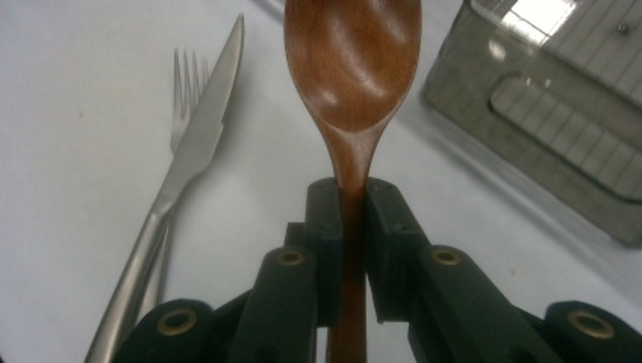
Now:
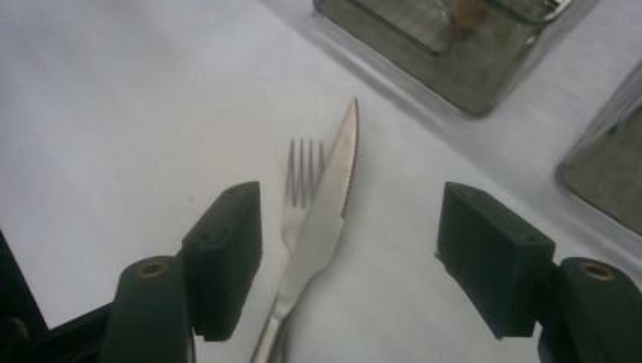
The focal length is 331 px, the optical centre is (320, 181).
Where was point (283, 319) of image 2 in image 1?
[163, 216]
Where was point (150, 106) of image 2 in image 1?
[37, 22]
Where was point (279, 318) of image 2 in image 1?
[159, 215]
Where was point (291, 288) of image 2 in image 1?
[171, 187]
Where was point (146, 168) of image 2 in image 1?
[32, 84]
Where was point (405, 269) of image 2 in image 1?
[283, 174]
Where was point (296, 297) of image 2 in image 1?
[175, 195]
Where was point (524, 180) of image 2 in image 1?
hidden
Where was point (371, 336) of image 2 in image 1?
[248, 231]
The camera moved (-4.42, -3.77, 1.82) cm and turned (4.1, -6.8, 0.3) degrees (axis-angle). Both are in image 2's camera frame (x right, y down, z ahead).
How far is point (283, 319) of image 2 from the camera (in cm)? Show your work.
Same point in image 1: (163, 216)
Lens distortion: small
Corrected for the turn = (163, 216) rotated by (-4.1, 6.8, -0.3) degrees = (208, 239)
Shift in y = 239 - 319 = -80 px
Pixels from centre = 239 - 181 = 58 px
Depth = (focal length * move down - pixels from centre * move ahead) / shift = (331 * (-3.77) - 58 * 1.82) / (-80) = (-1247.87 - 105.56) / (-80) = -1353.43 / (-80) = 16.9 cm
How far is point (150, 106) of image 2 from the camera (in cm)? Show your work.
Same point in image 1: (37, 22)
Lens distortion: small
Corrected for the turn = (37, 22) rotated by (-4.1, 6.8, -0.3) degrees = (105, 63)
Shift in x = 105 - 150 = -45 px
Pixels from centre = 105 - 320 = -215 px
Depth = (focal length * move right - pixels from centre * move ahead) / shift = (331 * (-4.42) - (-215) * 1.82) / (-45) = (-1463.02 - (-391.3)) / (-45) = -1071.72 / (-45) = 23.8 cm
